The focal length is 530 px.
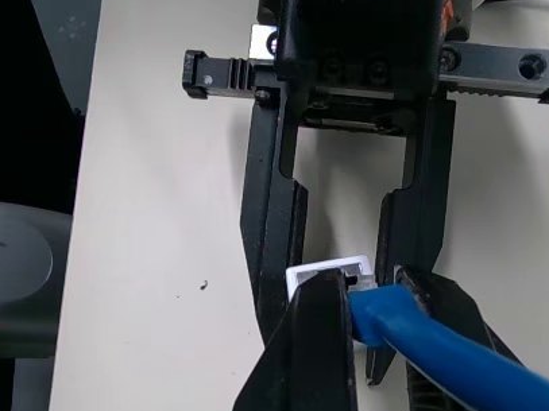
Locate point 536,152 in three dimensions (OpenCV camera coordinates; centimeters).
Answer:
(8.7, -1.8, 17.2)

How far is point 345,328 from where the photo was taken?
74mm

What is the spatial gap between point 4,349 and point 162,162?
198 millimetres

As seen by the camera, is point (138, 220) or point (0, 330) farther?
point (0, 330)

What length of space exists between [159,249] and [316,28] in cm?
9.0

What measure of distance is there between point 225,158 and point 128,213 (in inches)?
1.46

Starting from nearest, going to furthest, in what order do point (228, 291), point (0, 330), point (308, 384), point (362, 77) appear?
point (308, 384)
point (362, 77)
point (228, 291)
point (0, 330)

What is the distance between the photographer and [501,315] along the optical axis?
0.499 feet

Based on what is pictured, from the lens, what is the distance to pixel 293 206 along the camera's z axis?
13.6cm

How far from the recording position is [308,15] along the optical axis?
0.374ft

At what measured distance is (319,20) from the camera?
0.11 m

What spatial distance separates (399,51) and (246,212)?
0.174ft

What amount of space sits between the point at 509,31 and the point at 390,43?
98mm

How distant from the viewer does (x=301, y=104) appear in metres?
0.14

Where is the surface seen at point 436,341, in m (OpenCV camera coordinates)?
(0.020, 0.017, 0.062)

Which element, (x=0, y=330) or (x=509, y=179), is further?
(x=0, y=330)

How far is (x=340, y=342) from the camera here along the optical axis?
71 millimetres

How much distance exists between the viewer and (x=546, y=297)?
15.2cm

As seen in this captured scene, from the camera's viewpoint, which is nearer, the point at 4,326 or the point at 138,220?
the point at 138,220

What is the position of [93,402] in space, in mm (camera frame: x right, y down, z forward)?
(-52, 57, 155)

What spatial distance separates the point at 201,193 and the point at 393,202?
72mm

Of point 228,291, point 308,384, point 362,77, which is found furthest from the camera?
point 228,291

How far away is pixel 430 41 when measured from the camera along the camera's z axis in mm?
114
